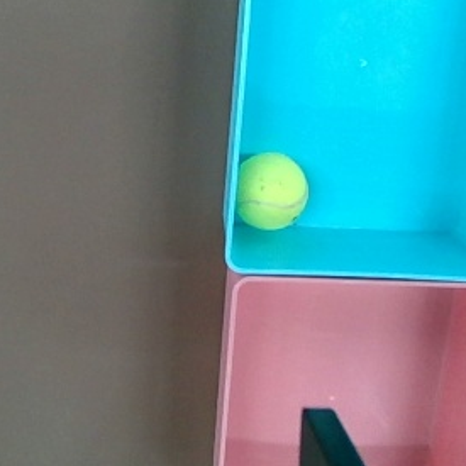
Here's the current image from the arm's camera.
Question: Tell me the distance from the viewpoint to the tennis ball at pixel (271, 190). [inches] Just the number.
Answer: 21.2

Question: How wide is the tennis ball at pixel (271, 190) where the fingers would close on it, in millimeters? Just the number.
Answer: 58

